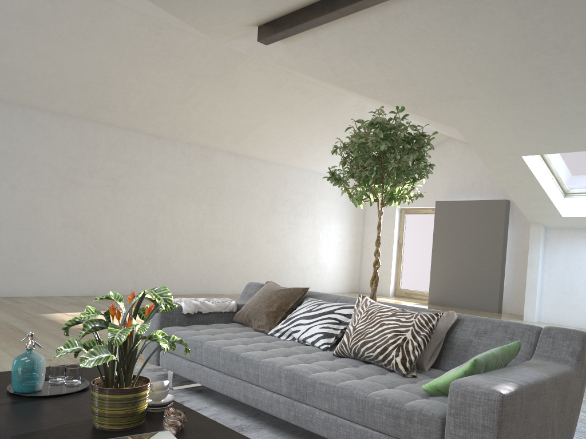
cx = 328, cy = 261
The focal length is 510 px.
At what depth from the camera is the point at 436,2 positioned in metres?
5.03

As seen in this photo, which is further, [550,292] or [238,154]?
[238,154]

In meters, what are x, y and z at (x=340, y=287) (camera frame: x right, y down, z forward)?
(0.29, 0.63, 12.40)

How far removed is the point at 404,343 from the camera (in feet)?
8.05

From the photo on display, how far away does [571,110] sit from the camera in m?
5.85

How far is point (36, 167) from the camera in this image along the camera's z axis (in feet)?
24.6

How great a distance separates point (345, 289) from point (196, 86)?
20.9 feet

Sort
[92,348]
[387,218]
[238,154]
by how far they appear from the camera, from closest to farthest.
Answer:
[92,348] < [238,154] < [387,218]

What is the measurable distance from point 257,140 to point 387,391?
8222 mm

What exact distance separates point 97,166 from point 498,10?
6291mm

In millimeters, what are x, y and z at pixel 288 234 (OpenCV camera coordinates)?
(-874, -602, 11090)

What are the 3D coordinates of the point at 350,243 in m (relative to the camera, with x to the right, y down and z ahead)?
(0.55, -0.44, 12.57)

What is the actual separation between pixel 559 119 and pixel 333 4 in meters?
2.99

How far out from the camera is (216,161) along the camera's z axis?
381 inches

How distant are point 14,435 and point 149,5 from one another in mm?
4259

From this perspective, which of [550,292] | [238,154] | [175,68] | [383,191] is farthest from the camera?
[238,154]

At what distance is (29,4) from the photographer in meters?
5.68

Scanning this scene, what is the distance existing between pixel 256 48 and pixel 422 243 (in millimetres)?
6513

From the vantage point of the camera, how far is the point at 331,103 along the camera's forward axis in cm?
889

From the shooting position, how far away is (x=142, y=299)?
1762 mm

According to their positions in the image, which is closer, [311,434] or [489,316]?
[311,434]

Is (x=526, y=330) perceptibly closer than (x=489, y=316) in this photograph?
Yes

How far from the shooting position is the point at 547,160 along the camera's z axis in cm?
758
